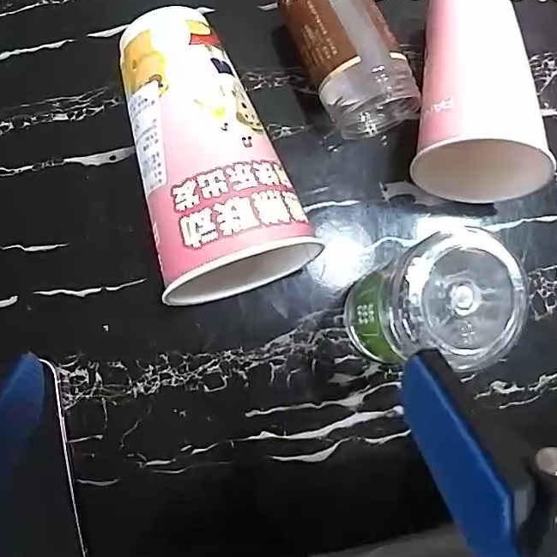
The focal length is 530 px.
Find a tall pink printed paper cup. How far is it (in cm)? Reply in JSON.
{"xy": [230, 223], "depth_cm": 24.8}
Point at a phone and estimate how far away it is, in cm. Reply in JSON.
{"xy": [34, 522], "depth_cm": 28.5}
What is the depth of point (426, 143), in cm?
28.1
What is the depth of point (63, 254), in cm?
33.6
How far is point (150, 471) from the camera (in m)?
0.299
